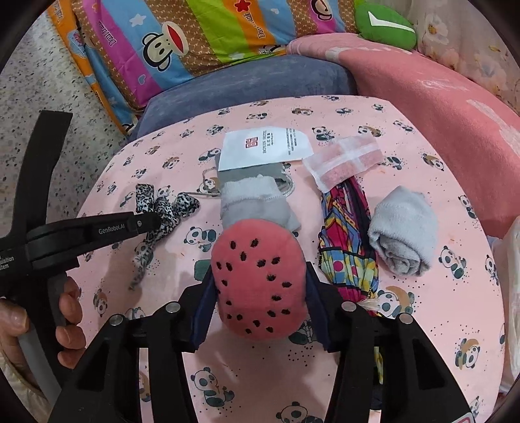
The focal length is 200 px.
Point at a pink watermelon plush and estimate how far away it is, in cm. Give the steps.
Pixel: (257, 259)
Endpoints: (215, 280), (305, 278)
Apparent size = √((305 − 215)² + (280 − 278)²) = 90 px
Actual size ≈ 4.9 cm
Distance = focal length × actual size ÷ apparent size = 200 × 4.9 ÷ 90 = 10.9 cm
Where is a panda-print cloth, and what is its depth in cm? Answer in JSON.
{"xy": [269, 376], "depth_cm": 11.1}
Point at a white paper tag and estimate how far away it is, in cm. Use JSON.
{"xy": [268, 144], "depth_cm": 22.7}
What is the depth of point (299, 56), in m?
0.639
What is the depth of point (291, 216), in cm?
17.6
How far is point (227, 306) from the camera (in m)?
0.105
